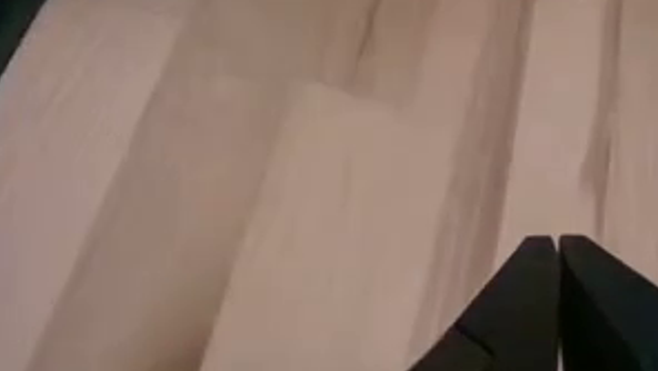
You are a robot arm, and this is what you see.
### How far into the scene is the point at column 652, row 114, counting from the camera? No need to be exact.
Roughly 326 mm

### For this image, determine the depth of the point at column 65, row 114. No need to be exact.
Roughly 269 mm

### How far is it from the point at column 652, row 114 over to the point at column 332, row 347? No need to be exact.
Roughly 189 mm

